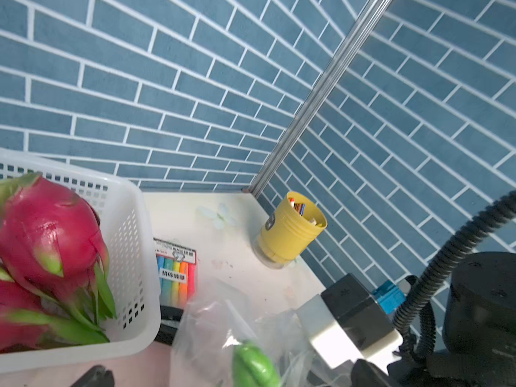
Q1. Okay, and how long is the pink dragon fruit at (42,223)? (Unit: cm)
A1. 17.7 centimeters

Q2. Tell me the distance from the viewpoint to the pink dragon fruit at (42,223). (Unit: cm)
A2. 23.1 centimeters

